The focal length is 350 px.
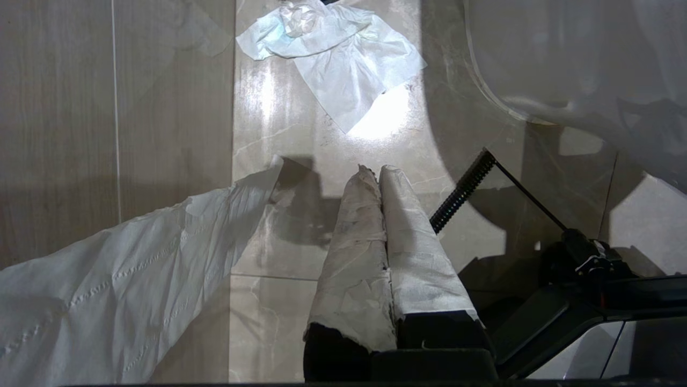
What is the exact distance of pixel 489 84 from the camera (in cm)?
53.6

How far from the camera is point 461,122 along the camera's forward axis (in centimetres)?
55.2

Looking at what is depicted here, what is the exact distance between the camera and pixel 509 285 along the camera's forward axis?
60.8 cm

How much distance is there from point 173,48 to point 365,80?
10.96 inches

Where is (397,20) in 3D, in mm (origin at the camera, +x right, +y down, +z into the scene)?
(80, -269, 524)

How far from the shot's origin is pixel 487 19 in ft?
1.600

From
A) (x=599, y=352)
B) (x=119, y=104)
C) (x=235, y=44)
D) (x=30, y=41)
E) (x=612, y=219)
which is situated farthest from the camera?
(x=612, y=219)

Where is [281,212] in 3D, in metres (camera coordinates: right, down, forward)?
(-0.102, 0.024, 0.563)

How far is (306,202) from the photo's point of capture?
0.562m

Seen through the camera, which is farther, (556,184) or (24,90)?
(556,184)

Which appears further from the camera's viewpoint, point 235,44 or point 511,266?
point 511,266

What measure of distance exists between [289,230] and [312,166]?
0.111 m

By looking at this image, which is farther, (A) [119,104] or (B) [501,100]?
(B) [501,100]

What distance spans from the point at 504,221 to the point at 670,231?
298 mm

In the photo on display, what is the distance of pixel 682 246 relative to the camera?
1.973 ft

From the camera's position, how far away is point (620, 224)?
23.22 inches

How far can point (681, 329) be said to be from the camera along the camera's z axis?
1.091 feet

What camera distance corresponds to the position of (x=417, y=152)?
557 mm

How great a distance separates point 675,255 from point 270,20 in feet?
2.593

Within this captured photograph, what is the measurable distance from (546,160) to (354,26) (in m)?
0.376

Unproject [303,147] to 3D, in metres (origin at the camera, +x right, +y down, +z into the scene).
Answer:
(-0.065, -0.080, 0.549)

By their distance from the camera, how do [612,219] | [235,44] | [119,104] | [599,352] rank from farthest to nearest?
1. [612,219]
2. [235,44]
3. [599,352]
4. [119,104]

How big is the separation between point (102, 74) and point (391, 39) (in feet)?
1.307
